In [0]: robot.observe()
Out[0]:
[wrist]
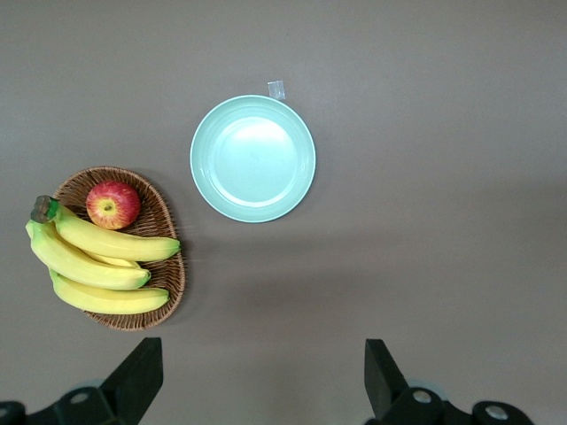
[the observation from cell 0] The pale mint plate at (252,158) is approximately one hundred ninety-nine millimetres in width.
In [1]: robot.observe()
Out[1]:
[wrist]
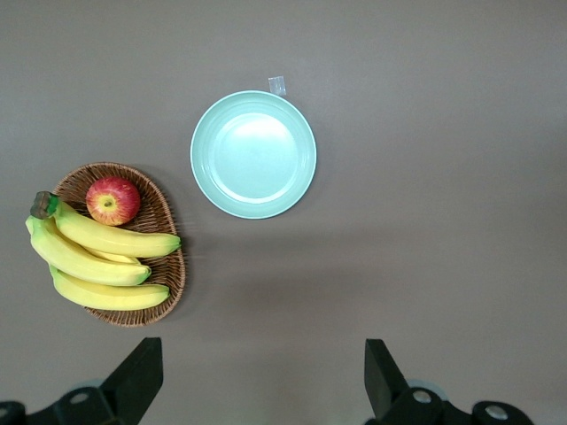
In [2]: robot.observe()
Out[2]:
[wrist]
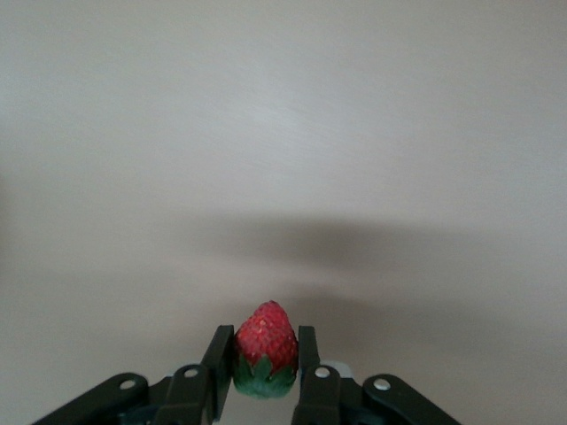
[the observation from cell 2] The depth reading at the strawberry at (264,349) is one hundred thirty-six millimetres.
